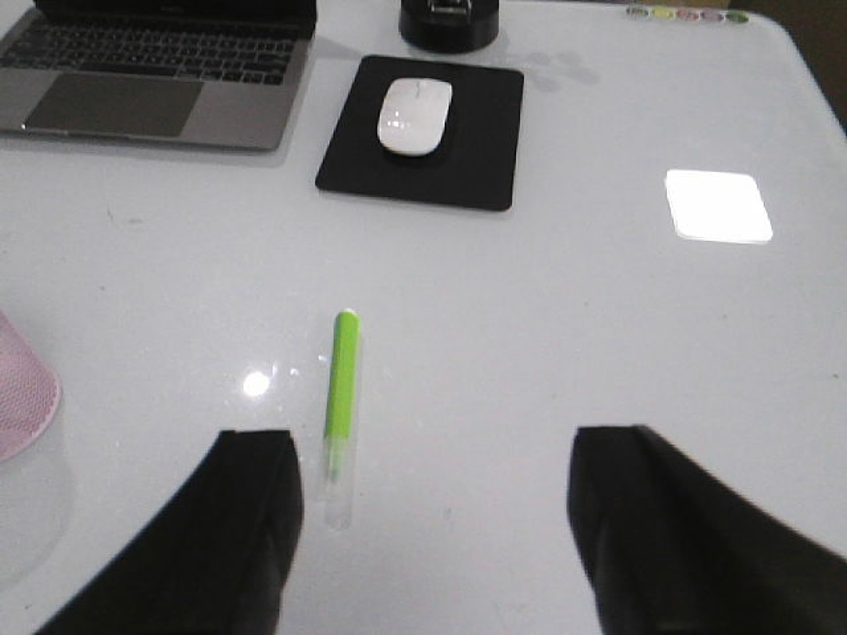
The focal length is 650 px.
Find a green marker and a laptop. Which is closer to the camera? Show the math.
Green marker: pixel (346, 343), depth ~ 42.7 cm
Laptop: pixel (175, 72), depth ~ 61.9 cm
Compare the depths: 42.7 < 61.9
Closer: green marker
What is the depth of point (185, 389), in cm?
41.9
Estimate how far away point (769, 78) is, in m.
0.658
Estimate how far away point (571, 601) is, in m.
0.345
